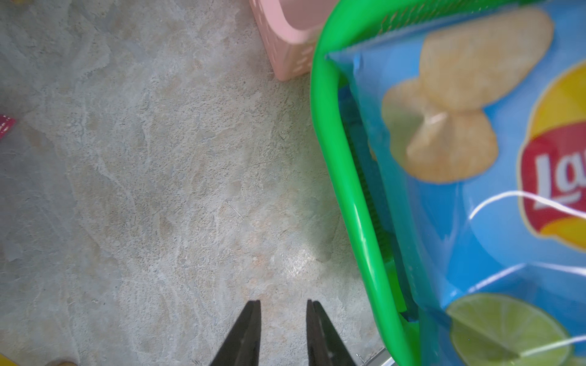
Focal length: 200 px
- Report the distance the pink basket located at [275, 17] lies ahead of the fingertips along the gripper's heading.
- 3.3in from the fingertips.
